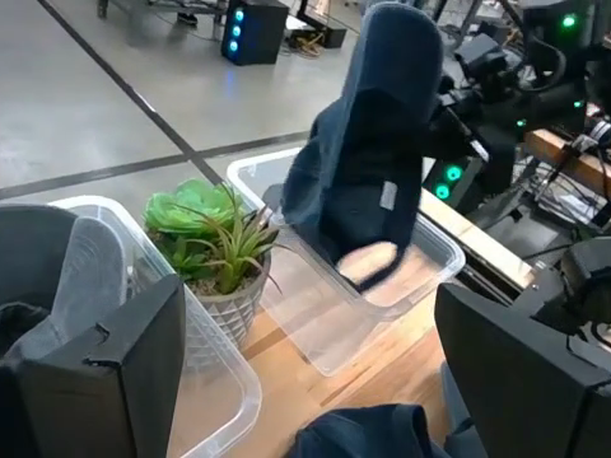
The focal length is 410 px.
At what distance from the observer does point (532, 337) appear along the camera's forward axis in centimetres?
7.3

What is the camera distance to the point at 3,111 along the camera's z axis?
1927mm

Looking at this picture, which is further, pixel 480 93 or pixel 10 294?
pixel 480 93

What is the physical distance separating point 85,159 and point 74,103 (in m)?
0.50

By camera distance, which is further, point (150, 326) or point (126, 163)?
point (126, 163)

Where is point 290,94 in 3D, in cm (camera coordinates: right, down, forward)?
(-10.8, -97.8, 300.8)

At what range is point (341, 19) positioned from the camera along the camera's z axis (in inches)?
151.28

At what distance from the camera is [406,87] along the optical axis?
0.37 meters

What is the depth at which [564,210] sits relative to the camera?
2.17 meters

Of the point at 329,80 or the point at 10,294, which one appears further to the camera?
the point at 329,80

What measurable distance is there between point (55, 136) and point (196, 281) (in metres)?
1.93

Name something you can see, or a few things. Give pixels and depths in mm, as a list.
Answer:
- hat [369, 140]: 408 mm

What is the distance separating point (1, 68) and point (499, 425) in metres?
2.85

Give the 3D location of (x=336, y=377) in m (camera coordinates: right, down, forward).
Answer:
(0.038, 0.181, 0.502)

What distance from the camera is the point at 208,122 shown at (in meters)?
2.39

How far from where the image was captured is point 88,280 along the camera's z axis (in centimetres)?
29.5

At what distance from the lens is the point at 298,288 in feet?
1.57

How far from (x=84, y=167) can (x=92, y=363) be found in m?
2.01
